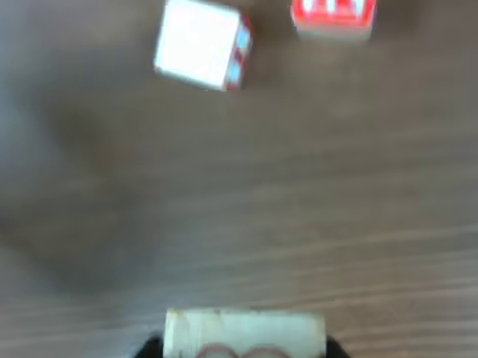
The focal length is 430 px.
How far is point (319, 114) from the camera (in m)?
0.20
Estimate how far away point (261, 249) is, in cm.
22.3
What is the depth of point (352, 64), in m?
0.20
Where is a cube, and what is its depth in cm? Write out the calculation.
Position in the image: (204, 42)
Edges: (193, 82), (214, 3)
Span in the image = √((214 − 193)² + (82 − 3)²) = 82 px
Physical span ≈ 3.2 cm
Distance from the camera = focal length × physical span ÷ span in the image = 430 × 3.2 ÷ 82 = 16.8 cm
